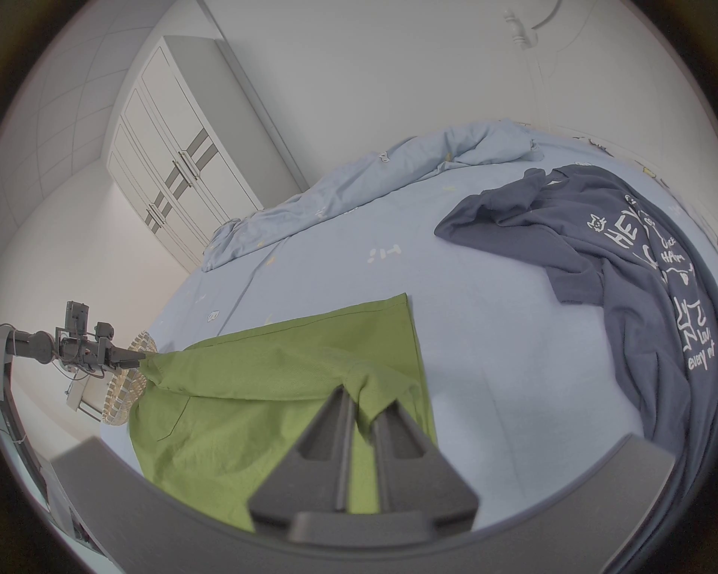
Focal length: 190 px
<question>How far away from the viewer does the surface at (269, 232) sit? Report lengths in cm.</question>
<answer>58.4</answer>
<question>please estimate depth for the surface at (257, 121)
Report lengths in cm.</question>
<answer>104.8</answer>
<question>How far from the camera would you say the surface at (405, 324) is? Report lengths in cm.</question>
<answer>17.8</answer>
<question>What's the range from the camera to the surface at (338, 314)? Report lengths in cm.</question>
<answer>22.3</answer>
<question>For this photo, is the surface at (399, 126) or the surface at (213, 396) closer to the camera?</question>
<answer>surface at (213, 396)</answer>
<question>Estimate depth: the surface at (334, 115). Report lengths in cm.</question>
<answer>104.0</answer>
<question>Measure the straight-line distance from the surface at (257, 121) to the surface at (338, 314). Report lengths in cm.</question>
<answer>167.4</answer>
